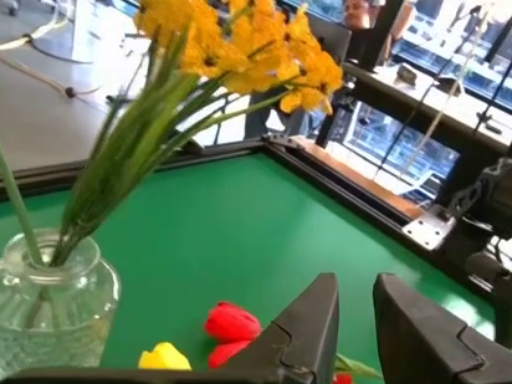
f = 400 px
**Question:** fingertips to the yellow tulip located at column 164, row 359 under 9.7 cm? Write 1 for yes and 0 for no.
**Answer:** 0

**Question:** which way to nudge the arm for the vase located at column 46, row 306, left or right
Use a full sentence.
**Answer:** From the hand's current position, the vase located at column 46, row 306 is to the left.

**Question:** Fingertips: closer than 10 cm to the green stem located at column 15, row 198? Write 1 for yes and 0 for no.
**Answer:** 0

**Question:** how far forward must the claw go to be level with the vase located at column 46, row 306
(in cm) Use a full sentence.
**Answer:** To be level with the vase located at column 46, row 306, the gripper must still advance 8.9 cm.

